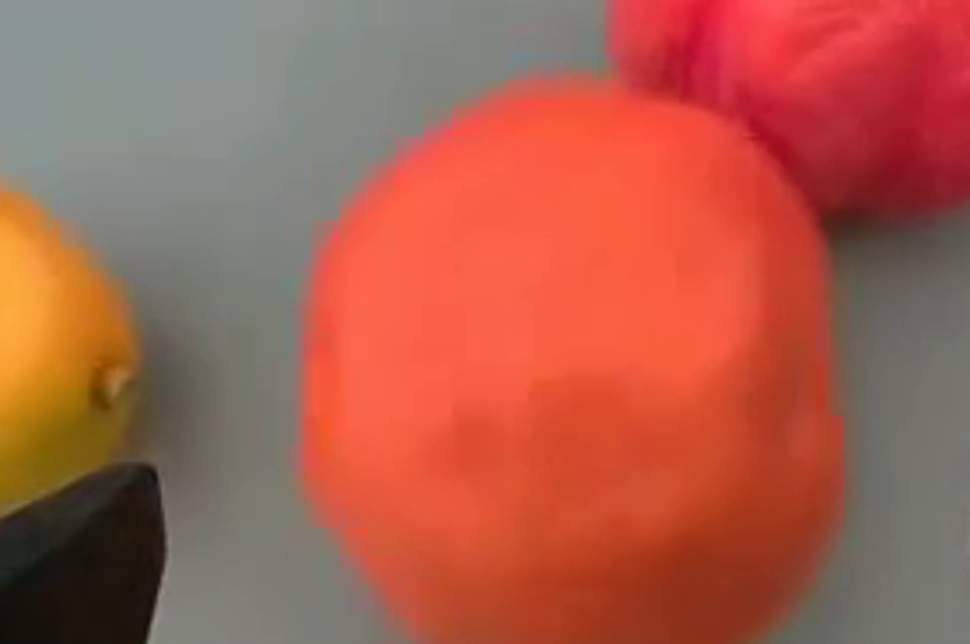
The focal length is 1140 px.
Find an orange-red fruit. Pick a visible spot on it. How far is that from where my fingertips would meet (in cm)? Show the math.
Where the fingertips would meet: pixel (565, 527), depth ≈ 11.0 cm
Orange-red fruit: pixel (572, 425), depth ≈ 12.0 cm
Ahead = object depth − fingertip depth = 12.0 − 11.0 = 1.0 cm
Right of the fingertips ≈ 0.2 cm
Down from the fingertips ≈ -0.9 cm
Straight-line distance = √(ahead² + right² + down²) = √(1.0² + 0.2² + (-0.9)²) = 1.4 cm
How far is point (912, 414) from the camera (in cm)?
17.2
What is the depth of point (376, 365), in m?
0.127
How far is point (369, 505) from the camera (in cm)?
12.6
